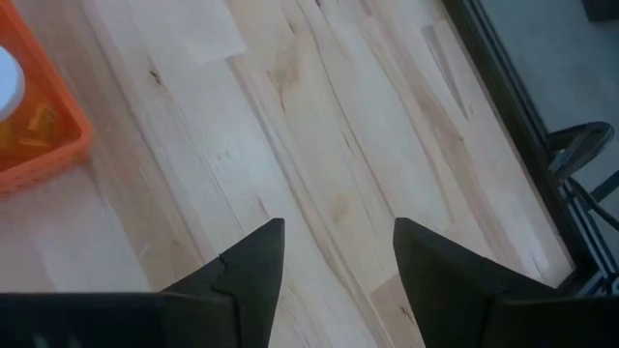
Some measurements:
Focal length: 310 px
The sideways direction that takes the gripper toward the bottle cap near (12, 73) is left.
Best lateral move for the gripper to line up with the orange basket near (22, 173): left.
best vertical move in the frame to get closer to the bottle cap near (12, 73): up
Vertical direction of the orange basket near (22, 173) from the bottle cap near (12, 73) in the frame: down
